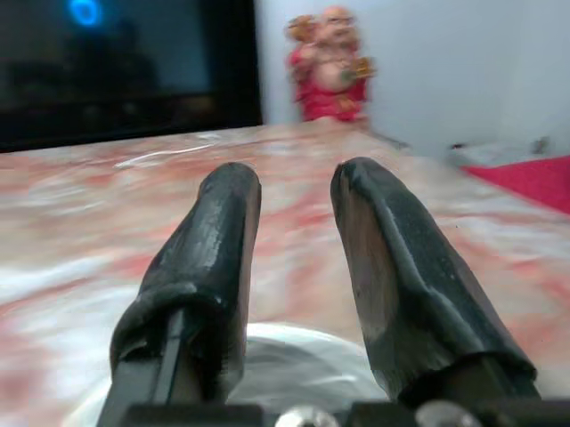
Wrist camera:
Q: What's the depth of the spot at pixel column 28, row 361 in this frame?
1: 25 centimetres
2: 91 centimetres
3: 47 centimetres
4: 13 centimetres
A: 1
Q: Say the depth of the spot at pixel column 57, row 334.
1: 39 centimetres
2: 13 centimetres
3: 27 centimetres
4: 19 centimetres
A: 3
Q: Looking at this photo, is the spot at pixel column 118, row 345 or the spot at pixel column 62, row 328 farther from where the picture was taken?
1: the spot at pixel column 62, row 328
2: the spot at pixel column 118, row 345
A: 1
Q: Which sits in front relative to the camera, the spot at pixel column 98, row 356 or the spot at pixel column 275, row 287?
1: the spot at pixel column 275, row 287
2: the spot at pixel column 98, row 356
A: 2
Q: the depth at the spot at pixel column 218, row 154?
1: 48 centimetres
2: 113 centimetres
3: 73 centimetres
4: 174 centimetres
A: 3
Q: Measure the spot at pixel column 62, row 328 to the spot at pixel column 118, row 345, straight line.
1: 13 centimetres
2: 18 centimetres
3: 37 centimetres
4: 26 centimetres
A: 4
